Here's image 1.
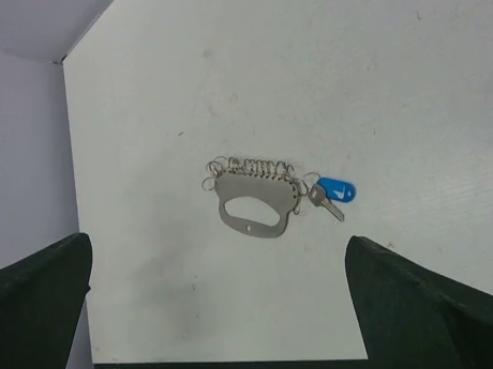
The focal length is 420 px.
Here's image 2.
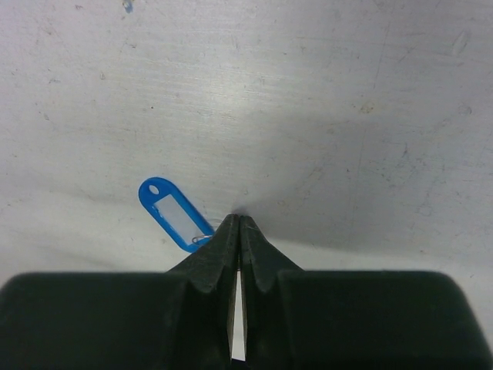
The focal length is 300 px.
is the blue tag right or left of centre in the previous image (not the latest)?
right
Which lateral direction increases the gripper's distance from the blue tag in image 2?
right
